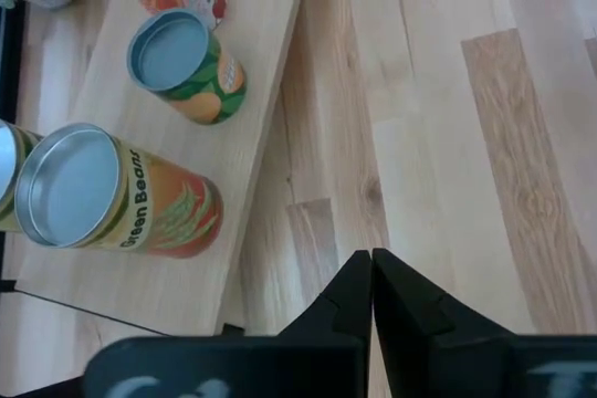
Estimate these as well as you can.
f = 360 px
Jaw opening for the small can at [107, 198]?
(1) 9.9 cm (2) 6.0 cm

(2) 6.0 cm

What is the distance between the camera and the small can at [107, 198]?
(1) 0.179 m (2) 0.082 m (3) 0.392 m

(1) 0.179 m

